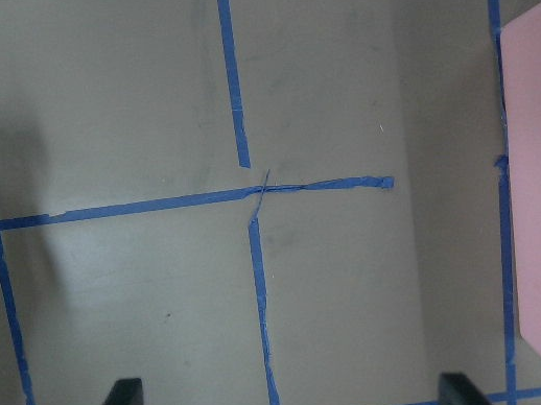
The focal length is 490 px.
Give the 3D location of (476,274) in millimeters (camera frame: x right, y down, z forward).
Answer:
(197, 68, 470)

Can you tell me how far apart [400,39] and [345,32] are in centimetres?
5.0

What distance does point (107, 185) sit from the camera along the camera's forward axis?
0.45 metres

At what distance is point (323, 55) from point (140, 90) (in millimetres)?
167

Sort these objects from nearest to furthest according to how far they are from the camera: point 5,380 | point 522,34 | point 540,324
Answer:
point 522,34 < point 540,324 < point 5,380

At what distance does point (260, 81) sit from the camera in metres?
0.44

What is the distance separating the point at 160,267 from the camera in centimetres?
45.7

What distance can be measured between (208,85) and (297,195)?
0.13 meters

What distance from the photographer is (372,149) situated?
1.477 ft

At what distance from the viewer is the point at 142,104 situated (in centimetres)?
43.7

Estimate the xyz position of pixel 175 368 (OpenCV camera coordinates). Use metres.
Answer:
(-0.093, 0.164, 0.472)

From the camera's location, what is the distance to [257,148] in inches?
17.55

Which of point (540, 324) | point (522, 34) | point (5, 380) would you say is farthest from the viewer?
point (5, 380)

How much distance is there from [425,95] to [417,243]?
0.14 meters

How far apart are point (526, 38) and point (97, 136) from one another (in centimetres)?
36.9

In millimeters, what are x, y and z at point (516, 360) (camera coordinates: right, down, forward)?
(242, 156, 484)

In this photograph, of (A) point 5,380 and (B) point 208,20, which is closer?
(B) point 208,20

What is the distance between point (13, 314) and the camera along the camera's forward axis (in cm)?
45.8

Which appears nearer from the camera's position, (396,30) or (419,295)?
(396,30)

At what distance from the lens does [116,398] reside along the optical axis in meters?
0.13

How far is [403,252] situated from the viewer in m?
0.46

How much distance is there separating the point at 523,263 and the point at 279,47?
0.30 metres
